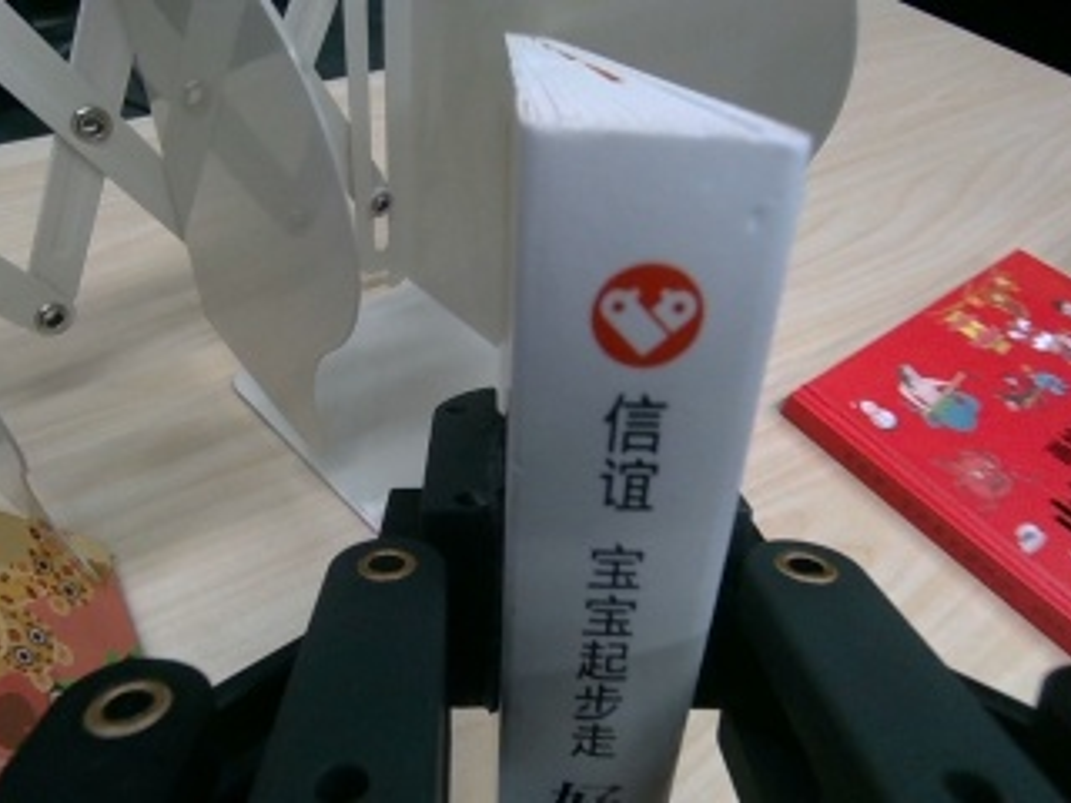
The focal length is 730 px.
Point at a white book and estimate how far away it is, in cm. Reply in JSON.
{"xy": [657, 189], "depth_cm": 4.7}
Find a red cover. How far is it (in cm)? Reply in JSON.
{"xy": [1009, 413], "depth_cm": 26.7}
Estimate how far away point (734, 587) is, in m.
0.075
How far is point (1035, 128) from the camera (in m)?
0.453
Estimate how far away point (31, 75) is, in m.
0.160
